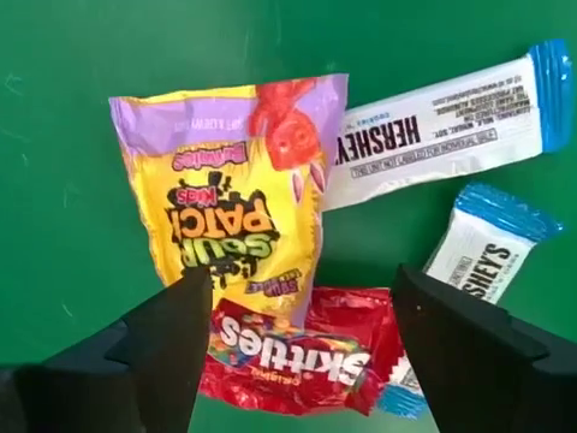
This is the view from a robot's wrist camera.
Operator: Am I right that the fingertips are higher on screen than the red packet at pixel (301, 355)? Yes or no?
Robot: Yes.
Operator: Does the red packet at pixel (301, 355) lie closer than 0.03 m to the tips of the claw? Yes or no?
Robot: No.
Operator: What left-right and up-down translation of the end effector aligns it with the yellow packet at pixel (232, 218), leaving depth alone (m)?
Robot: left: 0.022, up: 0.013
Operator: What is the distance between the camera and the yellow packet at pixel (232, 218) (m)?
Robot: 0.122
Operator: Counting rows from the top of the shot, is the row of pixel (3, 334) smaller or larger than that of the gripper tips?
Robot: Larger.
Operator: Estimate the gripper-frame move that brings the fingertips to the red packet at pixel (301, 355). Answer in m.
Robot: right: 0.001, down: 0.043, forward: 0.022
